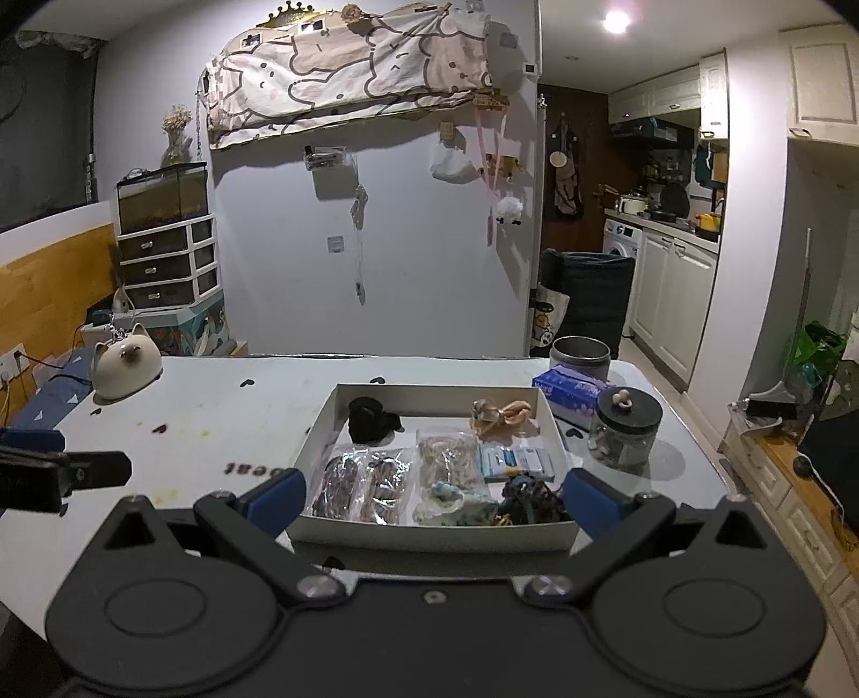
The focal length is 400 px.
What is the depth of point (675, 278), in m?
2.061
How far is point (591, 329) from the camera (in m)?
1.495
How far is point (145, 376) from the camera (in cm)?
69.5
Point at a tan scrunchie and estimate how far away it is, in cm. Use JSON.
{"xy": [502, 415], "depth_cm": 58.7}
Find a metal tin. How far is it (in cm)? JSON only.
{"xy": [579, 354], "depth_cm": 74.3}
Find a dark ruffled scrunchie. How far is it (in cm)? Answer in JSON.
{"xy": [528, 499], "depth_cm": 39.7}
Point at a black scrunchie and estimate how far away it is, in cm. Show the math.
Location: (370, 418)
Edges: (348, 421), (400, 421)
Size in the image = 400 - 348 = 52 px
Actual size ≈ 7.9 cm
Depth = focal length × actual size / size in the image = 400 × 7.9 / 52 = 60.8 cm
